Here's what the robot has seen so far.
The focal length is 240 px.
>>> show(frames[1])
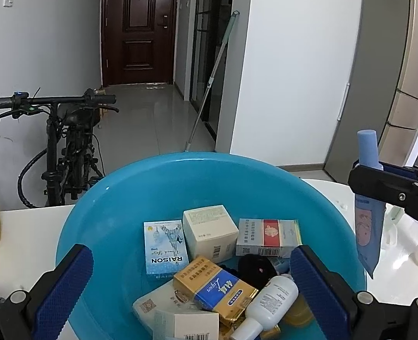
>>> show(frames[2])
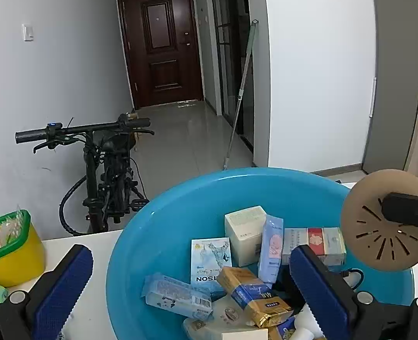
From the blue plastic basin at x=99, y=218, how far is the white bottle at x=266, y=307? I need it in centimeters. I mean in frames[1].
Going straight from the blue plastic basin at x=99, y=218 to the white bottle at x=266, y=307 covers 21.8 centimeters.

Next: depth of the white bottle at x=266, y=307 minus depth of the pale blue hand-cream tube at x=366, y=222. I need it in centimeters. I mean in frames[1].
Relative to the camera, the white bottle at x=266, y=307 is deeper than the pale blue hand-cream tube at x=366, y=222 by 6.7 centimeters.

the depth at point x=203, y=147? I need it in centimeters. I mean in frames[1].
From the lens, point x=203, y=147 is about 211.7 centimeters away.

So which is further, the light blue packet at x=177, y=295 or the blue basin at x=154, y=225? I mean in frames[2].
Between the light blue packet at x=177, y=295 and the blue basin at x=154, y=225, the one lying at greater depth is the blue basin.

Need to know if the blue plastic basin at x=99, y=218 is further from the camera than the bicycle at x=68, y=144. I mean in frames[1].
nope

